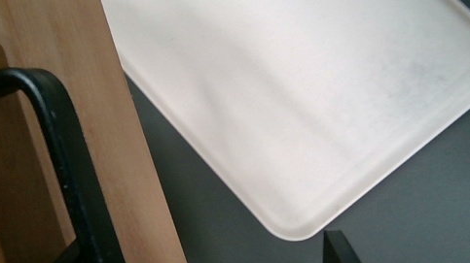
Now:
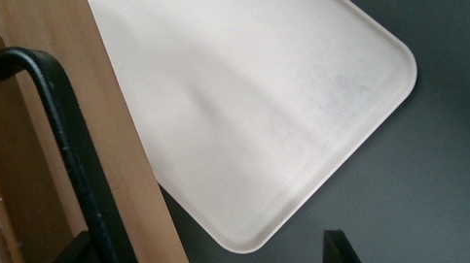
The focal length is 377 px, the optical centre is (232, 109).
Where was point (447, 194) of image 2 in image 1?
out of view
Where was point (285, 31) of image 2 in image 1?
[359, 10]
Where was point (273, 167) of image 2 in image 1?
[333, 154]
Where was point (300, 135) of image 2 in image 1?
[365, 123]
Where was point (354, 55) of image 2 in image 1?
[434, 42]
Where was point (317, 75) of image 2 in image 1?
[391, 60]
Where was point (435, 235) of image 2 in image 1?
out of view
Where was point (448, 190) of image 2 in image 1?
out of view
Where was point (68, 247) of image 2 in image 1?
on the gripper
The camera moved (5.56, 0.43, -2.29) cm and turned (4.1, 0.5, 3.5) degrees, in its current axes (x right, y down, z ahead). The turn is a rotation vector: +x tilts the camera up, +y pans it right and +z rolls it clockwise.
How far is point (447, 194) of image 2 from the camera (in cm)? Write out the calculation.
In image 1: out of view, so can't triangulate
Estimated depth: about 34.1 cm
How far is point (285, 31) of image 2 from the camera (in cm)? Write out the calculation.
In image 1: (359, 10)
Lens distortion: small
Corrected for the turn = (359, 10) rotated by (-4.1, -0.5, -3.5) degrees = (348, 31)
Disparity in x = 348 - 285 = 63 px
Pixels from centre = 348 - 232 = 116 px
Depth = (focal length * move right - pixels from centre * move ahead) / disparity = (377 * 5.56 - 116 * (-2.29)) / 63 = (2096.12 - (-265.64)) / 63 = 2361.76 / 63 = 37.5 cm
